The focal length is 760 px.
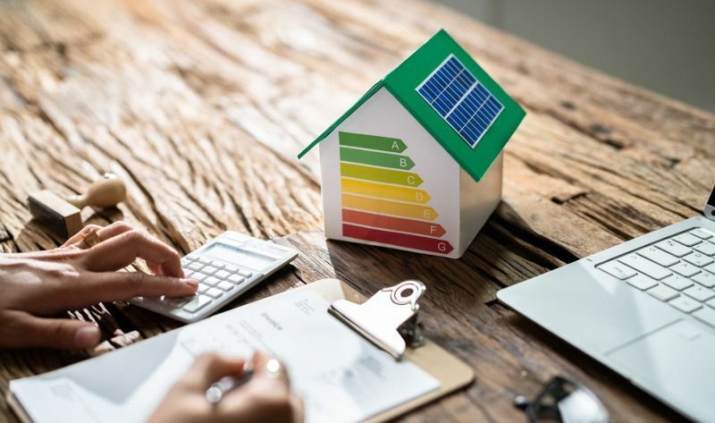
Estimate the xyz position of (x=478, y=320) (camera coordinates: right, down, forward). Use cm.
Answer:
(13, 11, 79)

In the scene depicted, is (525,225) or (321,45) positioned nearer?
(525,225)

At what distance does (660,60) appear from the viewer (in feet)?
7.02

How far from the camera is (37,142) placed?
4.30 feet

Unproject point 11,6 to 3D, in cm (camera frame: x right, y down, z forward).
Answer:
(-96, -56, 208)

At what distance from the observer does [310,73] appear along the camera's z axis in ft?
5.39

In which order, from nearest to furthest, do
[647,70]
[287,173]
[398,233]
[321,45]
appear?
1. [398,233]
2. [287,173]
3. [321,45]
4. [647,70]

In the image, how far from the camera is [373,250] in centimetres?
93

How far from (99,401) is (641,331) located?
50 cm

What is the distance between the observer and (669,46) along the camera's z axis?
6.88ft

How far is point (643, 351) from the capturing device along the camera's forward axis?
0.70m

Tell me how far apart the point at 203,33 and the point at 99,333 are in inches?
51.2

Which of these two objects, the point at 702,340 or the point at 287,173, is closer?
the point at 702,340

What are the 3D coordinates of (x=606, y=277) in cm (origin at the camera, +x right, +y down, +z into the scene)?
(27, 7, 82)

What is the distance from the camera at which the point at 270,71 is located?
5.43 ft

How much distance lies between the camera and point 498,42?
182cm

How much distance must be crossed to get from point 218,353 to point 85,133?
2.65 ft

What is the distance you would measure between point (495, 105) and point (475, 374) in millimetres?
415

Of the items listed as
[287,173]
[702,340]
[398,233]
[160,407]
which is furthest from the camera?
[287,173]

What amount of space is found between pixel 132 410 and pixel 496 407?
1.02 feet

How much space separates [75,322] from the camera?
73 centimetres

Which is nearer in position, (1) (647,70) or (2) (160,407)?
(2) (160,407)

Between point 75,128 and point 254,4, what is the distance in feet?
2.95
